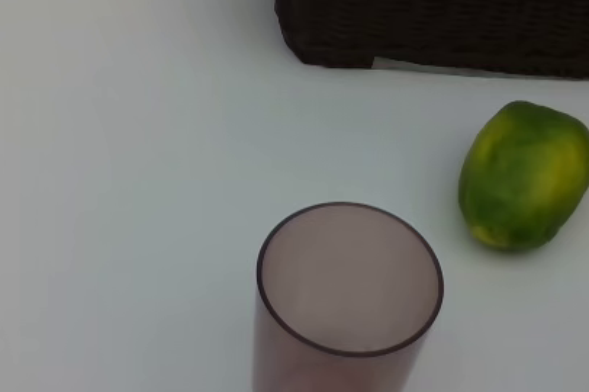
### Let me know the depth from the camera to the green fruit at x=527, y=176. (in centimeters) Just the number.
42.8

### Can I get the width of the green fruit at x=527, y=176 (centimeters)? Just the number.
6.0

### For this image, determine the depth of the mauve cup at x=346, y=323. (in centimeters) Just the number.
38.6

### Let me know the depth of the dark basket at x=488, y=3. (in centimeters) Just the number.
48.8

